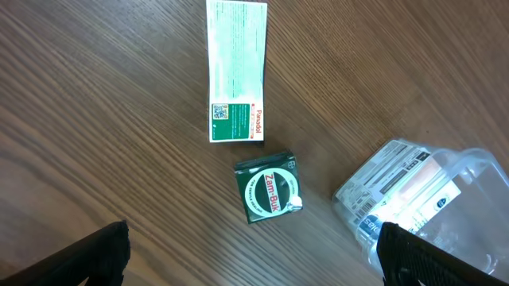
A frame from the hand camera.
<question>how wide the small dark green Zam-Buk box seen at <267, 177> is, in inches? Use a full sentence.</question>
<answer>The small dark green Zam-Buk box seen at <267, 177> is roughly 2.3 in across.</answer>
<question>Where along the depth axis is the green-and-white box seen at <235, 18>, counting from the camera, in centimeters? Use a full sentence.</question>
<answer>In camera coordinates, the green-and-white box seen at <235, 18> has a depth of 21.3 cm.</answer>
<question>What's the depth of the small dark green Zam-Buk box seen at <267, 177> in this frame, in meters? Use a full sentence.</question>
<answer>In this image, the depth of the small dark green Zam-Buk box seen at <267, 177> is roughly 0.255 m.</answer>
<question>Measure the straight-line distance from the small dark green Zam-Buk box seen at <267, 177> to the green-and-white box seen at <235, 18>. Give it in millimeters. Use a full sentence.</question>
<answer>Measured in 3D, the distance from the small dark green Zam-Buk box seen at <267, 177> to the green-and-white box seen at <235, 18> is 146 mm.</answer>
